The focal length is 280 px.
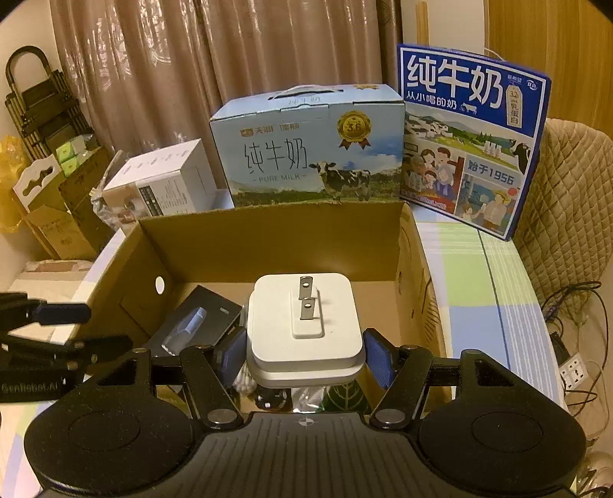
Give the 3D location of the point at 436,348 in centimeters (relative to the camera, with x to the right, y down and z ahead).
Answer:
(8.6, 5.5, 17.2)

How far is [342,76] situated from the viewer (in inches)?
40.49

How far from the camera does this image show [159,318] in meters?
0.361

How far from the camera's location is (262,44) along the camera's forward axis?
3.119 feet

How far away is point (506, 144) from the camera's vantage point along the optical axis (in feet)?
0.976

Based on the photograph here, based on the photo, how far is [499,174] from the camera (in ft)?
1.094

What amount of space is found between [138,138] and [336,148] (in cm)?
147.9

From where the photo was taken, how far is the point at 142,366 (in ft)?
0.241

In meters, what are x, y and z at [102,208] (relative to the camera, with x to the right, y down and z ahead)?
(-0.788, -0.223, 0.889)

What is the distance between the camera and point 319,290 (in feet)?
0.459

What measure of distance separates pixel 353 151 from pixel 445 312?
24.9cm

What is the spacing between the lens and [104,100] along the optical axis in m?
1.122

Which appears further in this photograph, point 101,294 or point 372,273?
point 372,273

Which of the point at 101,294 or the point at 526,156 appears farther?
the point at 526,156

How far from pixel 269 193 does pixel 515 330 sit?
1.331ft

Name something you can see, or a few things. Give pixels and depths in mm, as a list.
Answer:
- plug (305, 326): 124 mm

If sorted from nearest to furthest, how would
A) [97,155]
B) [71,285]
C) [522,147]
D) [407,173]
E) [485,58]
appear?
[485,58] < [522,147] < [407,173] < [71,285] < [97,155]

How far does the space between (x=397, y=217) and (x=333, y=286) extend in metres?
0.180
